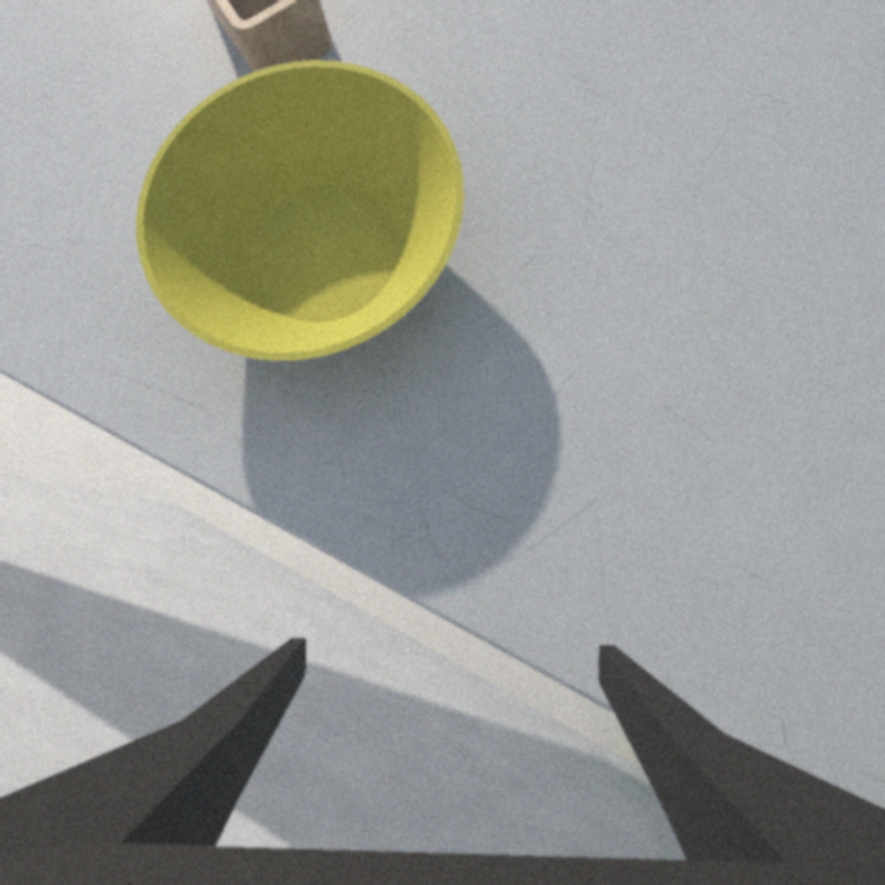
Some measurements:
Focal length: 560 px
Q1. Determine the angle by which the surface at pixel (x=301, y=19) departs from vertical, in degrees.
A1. 0

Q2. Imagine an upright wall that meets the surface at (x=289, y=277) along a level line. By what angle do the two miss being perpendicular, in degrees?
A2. 0

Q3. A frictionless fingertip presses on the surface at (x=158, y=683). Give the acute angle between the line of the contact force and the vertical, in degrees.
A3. 90

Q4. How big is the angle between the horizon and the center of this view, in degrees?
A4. 77

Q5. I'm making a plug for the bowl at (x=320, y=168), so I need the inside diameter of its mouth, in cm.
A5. 12.3

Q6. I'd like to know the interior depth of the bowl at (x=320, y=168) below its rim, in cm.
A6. 3.6

